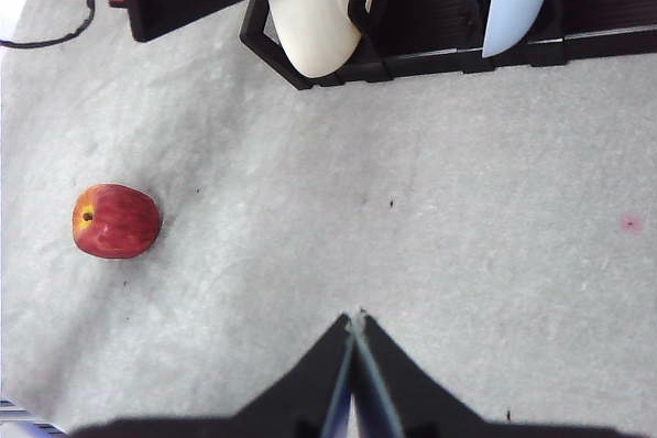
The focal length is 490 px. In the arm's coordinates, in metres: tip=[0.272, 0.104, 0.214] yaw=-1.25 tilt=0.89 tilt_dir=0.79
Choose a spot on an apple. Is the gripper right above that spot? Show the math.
Apple: pixel (116, 218)
Where the gripper would land: (522, 387)
Offset right in the image ≈ -0.333 m
Offset up in the image ≈ 0.153 m
Image right, in the arm's axes = (cos(yaw), sin(yaw)) = (cos(-1.25), sin(-1.25)) = (0.315, -0.949)
Image up, in the arm's axes = (-sin(yaw), cos(yaw)) = (0.949, 0.315)
Move = offset right × image right + offset up × image up = -0.333 × (0.315, -0.949) + 0.153 × (0.949, 0.315) = (0.040, 0.364) m
Target = tip + move = (0.272, 0.104) + (0.040, 0.364) = (0.312, 0.468) m
Distance to move = √(0.040² + 0.364²) = 0.366 m
Lined up (within 0.02 m)? 0.366 ≥ 0.02, so no
